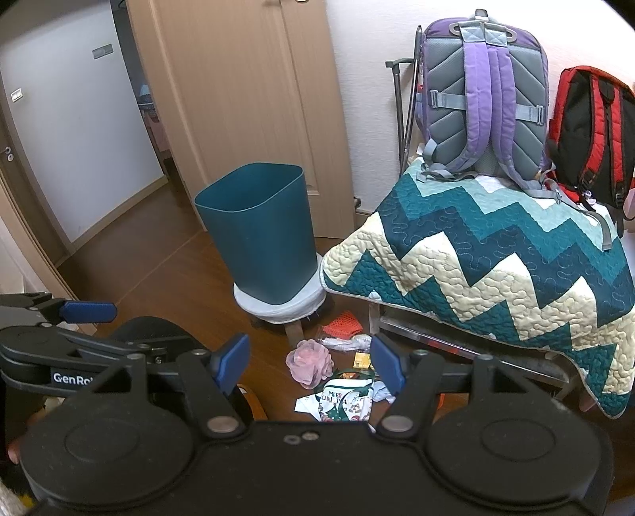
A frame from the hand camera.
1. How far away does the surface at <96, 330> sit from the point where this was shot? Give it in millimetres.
Approximately 1041 millimetres
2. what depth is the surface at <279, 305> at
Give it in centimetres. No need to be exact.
Approximately 81 centimetres
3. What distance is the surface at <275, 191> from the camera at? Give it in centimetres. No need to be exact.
Approximately 80 centimetres
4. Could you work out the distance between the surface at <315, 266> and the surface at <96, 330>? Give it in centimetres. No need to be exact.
Approximately 101 centimetres
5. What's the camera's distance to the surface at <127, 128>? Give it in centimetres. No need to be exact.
Approximately 177 centimetres
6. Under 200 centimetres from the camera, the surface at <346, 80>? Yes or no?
Yes
